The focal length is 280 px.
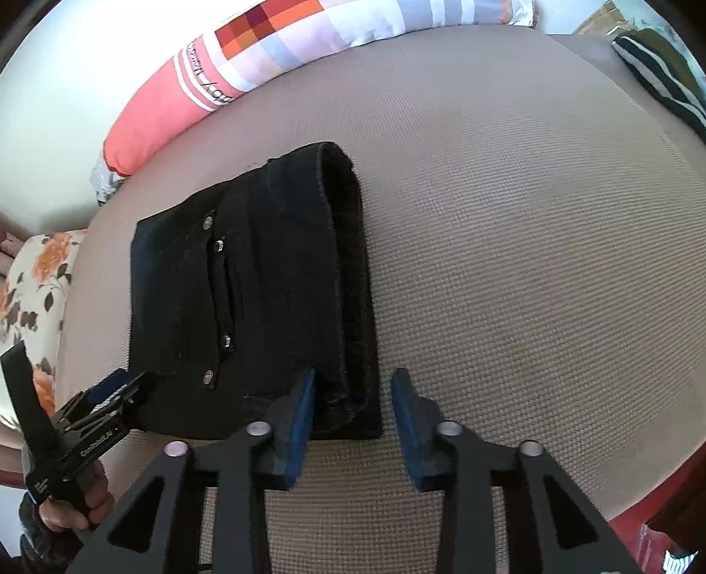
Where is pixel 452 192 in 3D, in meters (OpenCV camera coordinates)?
(0.068, -0.066, 0.179)

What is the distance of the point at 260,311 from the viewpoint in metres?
0.154

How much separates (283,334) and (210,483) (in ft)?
0.292

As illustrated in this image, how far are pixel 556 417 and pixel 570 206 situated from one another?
0.139m

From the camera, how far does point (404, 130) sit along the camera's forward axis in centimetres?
21.9

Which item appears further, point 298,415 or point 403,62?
point 403,62

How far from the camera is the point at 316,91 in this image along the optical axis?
295 millimetres

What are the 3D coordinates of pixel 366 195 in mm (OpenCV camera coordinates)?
(10, -67, 200)

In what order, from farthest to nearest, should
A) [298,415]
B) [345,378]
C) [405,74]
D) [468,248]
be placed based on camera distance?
[405,74] → [468,248] → [345,378] → [298,415]

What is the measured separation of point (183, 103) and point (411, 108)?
398 millimetres

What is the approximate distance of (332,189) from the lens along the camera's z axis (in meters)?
0.171

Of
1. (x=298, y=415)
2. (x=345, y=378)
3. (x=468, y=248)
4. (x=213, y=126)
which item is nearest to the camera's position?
(x=298, y=415)

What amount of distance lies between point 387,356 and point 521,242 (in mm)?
108

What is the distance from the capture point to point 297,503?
0.427 ft

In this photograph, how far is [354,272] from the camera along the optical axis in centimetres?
15.8

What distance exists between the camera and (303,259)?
14.6 cm

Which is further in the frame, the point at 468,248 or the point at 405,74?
the point at 405,74

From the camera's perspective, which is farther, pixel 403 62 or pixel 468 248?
pixel 403 62

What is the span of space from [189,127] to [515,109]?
20.59 inches

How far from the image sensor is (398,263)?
0.172 m

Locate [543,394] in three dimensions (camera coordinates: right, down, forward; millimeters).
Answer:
(101, 55, 117)

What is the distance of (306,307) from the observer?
14.0cm

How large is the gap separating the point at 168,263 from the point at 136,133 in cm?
43.3
